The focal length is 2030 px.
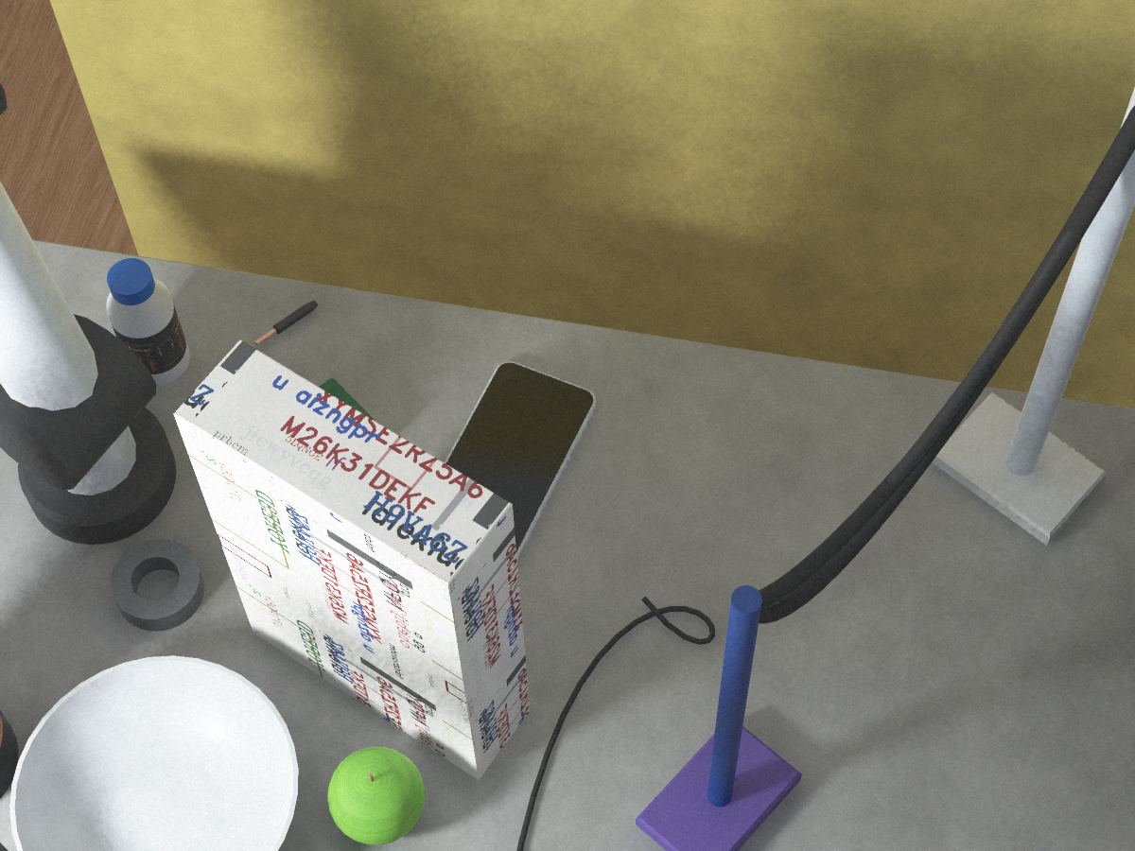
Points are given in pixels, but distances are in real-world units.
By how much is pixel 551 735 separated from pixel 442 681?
0.154 metres

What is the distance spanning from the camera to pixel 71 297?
148.9cm

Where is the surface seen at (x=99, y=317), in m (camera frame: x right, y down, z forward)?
(-0.340, -0.079, 1.480)

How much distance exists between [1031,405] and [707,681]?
276 mm

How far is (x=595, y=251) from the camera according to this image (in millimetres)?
1675

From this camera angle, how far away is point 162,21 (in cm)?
152.5

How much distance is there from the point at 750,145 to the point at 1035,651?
17.16 inches

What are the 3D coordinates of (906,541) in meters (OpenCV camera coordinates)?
(0.230, 0.079, 1.378)

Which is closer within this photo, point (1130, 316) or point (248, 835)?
point (248, 835)

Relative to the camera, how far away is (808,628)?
1.347 m

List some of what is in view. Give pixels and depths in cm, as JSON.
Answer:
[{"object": "bottle", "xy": [147, 320], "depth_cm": 138.4}]

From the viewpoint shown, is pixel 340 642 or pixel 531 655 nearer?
pixel 340 642

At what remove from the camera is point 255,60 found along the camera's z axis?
5.066 ft

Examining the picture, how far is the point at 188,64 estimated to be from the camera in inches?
61.59

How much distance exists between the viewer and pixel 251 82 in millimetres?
1569

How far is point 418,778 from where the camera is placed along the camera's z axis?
1258 mm

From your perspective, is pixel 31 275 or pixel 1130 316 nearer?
pixel 31 275

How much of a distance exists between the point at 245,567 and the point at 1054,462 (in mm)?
552
